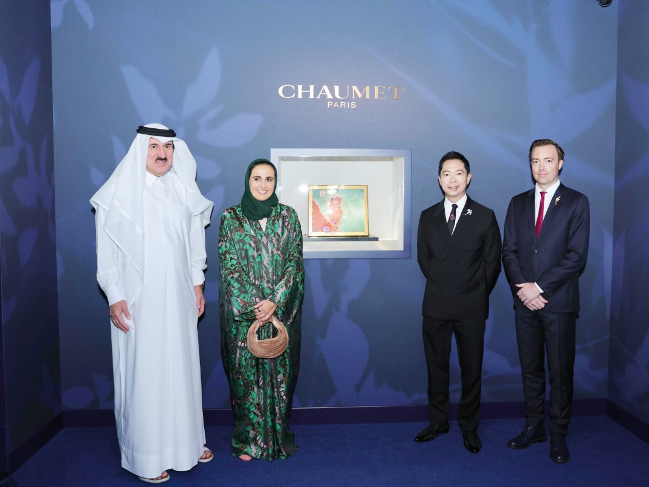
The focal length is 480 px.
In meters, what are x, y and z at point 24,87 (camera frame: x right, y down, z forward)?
(-1.87, -0.97, 3.02)

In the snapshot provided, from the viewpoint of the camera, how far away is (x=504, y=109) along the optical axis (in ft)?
11.2

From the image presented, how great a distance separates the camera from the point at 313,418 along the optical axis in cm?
345

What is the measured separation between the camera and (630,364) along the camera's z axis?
3.26m

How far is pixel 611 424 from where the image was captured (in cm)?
334

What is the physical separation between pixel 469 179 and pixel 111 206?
219 cm

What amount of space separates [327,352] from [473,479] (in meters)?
1.26

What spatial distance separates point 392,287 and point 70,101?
8.53 feet

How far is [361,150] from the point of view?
3384mm

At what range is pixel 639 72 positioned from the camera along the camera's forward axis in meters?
3.17

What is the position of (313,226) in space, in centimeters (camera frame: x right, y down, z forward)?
(-8, -13, 361)

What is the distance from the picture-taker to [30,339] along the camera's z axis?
10.1 ft

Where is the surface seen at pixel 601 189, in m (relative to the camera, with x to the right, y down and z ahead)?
(2.04, -0.40, 3.45)

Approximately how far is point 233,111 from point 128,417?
206 centimetres

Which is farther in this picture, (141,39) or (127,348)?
(141,39)

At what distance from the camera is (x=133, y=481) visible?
2.74 meters

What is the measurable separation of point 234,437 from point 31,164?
216 centimetres

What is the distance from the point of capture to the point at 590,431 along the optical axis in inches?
128

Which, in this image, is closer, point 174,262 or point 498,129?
point 174,262

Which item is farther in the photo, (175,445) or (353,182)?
(353,182)

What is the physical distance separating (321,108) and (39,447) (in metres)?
2.92
